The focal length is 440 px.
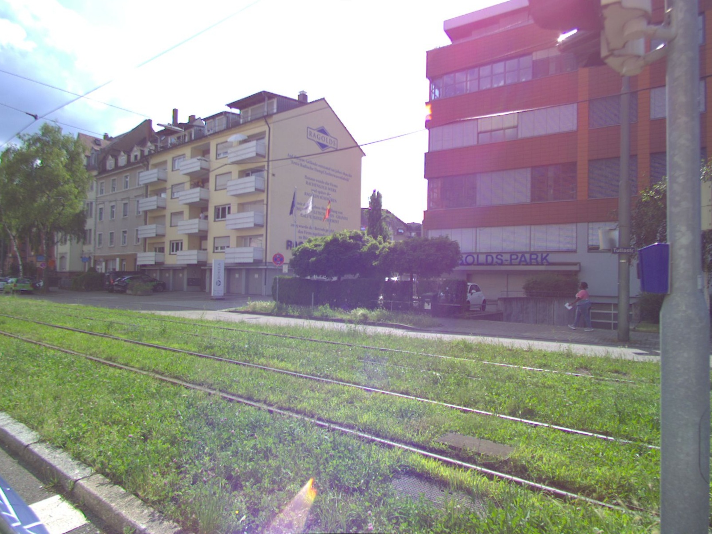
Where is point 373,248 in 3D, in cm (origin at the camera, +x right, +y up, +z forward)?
(87, 95, 2275)

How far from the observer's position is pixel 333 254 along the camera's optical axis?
22874 mm

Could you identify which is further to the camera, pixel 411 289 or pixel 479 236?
pixel 479 236

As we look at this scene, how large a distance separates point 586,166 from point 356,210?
70.2 feet

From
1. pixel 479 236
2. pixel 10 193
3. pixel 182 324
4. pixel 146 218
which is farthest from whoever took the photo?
pixel 146 218

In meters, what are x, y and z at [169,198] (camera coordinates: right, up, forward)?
(-19.30, 6.88, 45.63)

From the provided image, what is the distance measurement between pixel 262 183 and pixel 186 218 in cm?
1161

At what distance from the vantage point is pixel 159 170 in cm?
4831

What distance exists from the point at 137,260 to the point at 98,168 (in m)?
18.0

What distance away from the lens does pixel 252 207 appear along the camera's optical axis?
38.4m

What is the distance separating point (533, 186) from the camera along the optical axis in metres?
33.0

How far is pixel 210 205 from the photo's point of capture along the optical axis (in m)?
41.1

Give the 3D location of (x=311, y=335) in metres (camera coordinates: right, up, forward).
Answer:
(-1.13, -1.70, 11.32)

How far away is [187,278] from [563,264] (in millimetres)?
33294

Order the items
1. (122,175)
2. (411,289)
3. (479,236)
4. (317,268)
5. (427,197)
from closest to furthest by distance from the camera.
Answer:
(411,289) → (317,268) → (479,236) → (427,197) → (122,175)

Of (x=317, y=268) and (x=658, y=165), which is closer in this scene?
(x=317, y=268)

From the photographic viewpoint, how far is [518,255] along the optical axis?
33.0m

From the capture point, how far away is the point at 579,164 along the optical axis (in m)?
31.3

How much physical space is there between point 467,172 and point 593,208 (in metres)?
9.53

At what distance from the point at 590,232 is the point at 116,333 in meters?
30.0

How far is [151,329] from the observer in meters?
11.7

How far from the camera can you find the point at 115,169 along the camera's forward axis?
55.9m

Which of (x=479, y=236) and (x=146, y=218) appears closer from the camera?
(x=479, y=236)
